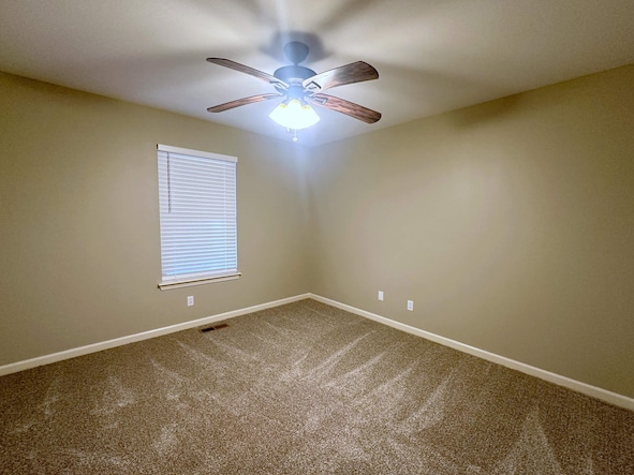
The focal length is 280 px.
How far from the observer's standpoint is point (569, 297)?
7.34 feet

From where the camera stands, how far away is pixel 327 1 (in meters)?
1.43

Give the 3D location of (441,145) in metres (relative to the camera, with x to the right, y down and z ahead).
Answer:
(1.26, -0.93, 2.91)

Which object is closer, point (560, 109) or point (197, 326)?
point (560, 109)

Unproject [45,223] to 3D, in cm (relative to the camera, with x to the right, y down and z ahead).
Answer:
(-231, -12, 238)

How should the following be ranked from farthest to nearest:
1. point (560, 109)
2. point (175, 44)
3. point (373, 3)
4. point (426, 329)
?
point (426, 329)
point (560, 109)
point (175, 44)
point (373, 3)

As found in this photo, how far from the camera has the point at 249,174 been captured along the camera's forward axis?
368 cm

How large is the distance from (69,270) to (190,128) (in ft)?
6.00

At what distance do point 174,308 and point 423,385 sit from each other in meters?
2.63

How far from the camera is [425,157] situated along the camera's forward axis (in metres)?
3.04

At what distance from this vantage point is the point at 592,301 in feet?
7.02

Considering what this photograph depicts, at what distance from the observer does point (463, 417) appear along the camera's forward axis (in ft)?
6.20

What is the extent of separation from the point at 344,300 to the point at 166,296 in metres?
2.25

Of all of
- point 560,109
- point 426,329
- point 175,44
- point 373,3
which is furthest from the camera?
point 426,329

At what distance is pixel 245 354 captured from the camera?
2675mm

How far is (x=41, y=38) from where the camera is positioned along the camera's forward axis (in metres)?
1.72

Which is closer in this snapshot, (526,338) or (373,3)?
(373,3)

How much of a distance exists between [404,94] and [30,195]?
3.25 m

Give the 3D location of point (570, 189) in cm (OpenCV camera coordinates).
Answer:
(193, -37, 220)

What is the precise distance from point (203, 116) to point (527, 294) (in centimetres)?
360

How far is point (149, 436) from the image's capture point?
165 cm

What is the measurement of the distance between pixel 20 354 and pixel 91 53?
2.44m
